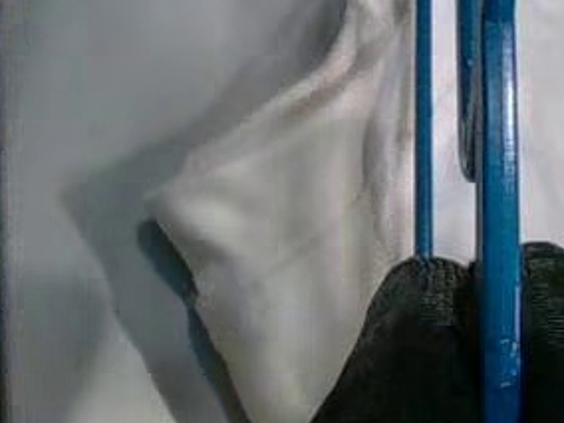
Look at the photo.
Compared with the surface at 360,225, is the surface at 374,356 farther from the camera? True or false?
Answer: False.
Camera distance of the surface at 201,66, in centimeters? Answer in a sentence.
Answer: The z-distance from the camera to the surface at 201,66 is 17 cm.
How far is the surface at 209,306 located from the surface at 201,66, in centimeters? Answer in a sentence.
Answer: A string stretched from the surface at 209,306 to the surface at 201,66 would measure 5 cm.
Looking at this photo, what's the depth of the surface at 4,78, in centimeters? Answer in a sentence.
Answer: The distance from the camera to the surface at 4,78 is 15 cm.
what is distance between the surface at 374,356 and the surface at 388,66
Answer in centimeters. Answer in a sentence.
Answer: Between the surface at 374,356 and the surface at 388,66, the distance is 14 cm.
